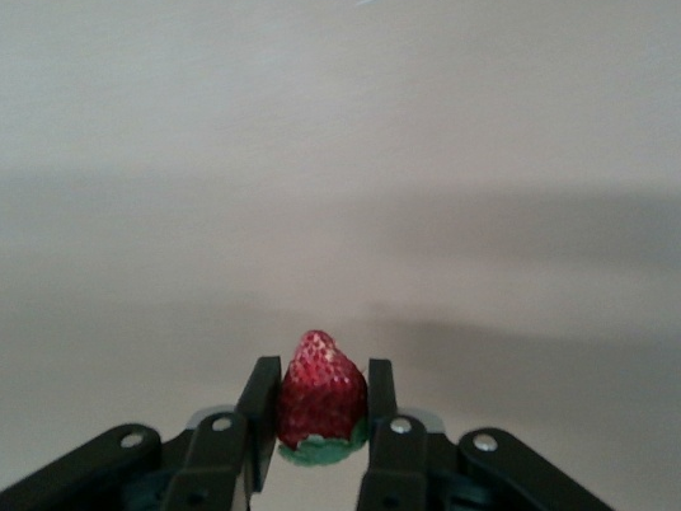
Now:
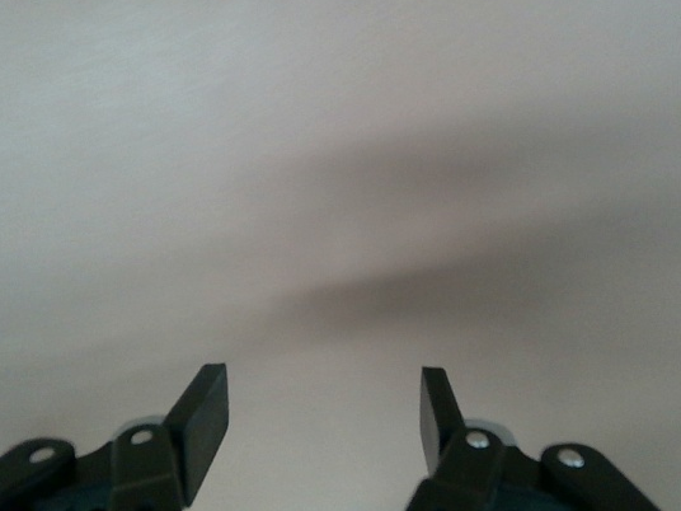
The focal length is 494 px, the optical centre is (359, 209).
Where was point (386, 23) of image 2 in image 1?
[137, 189]
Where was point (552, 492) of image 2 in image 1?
on the gripper
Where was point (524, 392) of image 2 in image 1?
out of view
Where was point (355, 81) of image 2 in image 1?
[99, 233]
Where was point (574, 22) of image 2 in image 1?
[319, 241]
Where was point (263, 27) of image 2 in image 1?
[30, 160]
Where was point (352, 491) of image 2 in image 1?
out of view
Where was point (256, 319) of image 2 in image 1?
out of view
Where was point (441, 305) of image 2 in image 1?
hidden
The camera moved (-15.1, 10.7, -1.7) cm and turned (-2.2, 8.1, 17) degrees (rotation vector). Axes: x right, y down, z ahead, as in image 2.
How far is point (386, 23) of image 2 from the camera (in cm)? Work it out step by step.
Same point in image 1: (137, 189)
Lens distortion: small
With the camera's turn undone = (137, 189) rotated by (2.2, -8.1, -17) degrees = (49, 250)
Disparity in x = 49 - 386 = -337 px
Pixels from centre = 49 - 359 = -310 px
Depth = (focal length × move right - pixels from centre × move ahead) / disparity = (494 × (-15.1) - (-310) × (-1.7)) / (-337) = (-7459.4 - 527) / (-337) = -7986.4 / (-337) = 23.7 cm
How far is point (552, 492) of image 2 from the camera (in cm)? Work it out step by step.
Same point in image 1: it moves with the camera, so can't triangulate
Depth ≈ 9.9 cm
